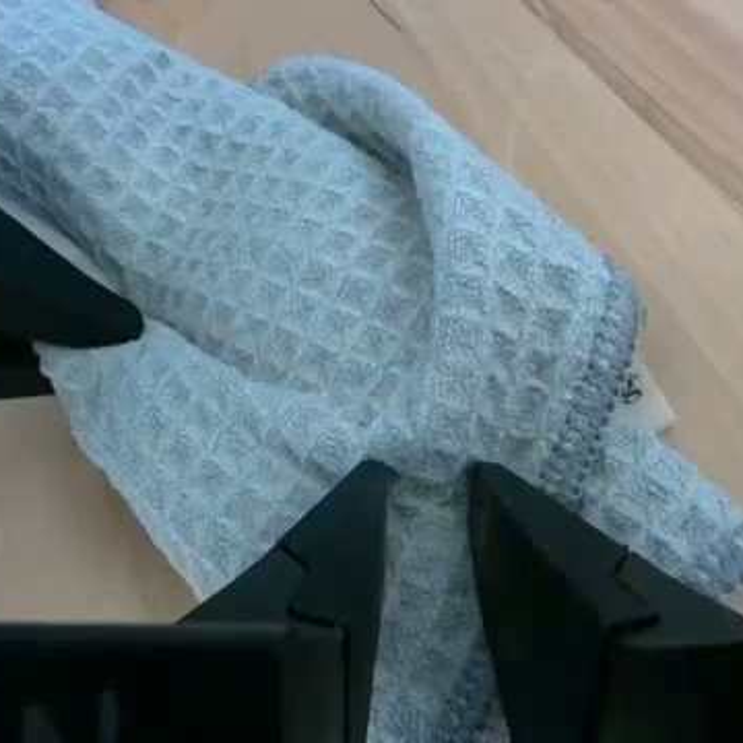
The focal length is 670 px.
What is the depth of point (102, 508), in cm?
15.7
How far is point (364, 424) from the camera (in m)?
0.112
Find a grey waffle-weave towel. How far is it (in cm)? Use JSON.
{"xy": [325, 289], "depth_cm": 12.2}
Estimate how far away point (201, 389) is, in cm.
12.2
